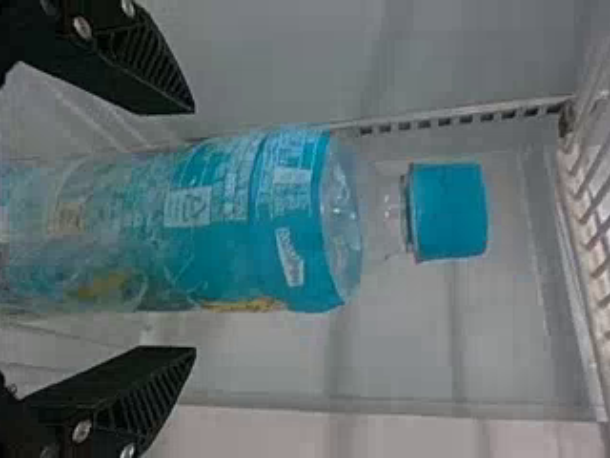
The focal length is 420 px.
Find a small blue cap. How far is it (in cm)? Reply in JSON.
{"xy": [445, 186], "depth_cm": 11.9}
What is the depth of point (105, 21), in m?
0.12
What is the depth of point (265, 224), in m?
0.11
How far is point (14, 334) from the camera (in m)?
0.19
